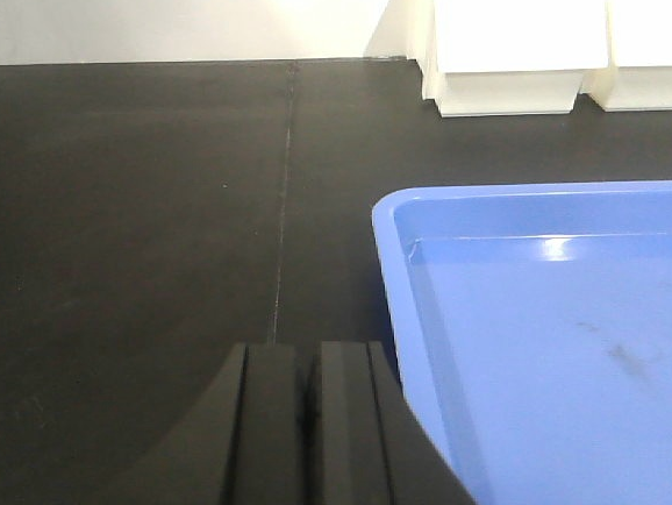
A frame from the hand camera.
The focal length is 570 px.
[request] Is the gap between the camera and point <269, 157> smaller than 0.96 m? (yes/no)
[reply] Yes.
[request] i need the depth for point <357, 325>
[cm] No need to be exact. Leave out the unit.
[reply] 33
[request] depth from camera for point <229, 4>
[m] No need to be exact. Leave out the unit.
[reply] 0.70
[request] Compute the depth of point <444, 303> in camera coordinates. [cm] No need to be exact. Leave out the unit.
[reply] 35
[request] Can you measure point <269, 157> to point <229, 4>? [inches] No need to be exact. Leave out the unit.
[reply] 12
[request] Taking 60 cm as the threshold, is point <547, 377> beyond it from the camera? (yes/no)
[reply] No.
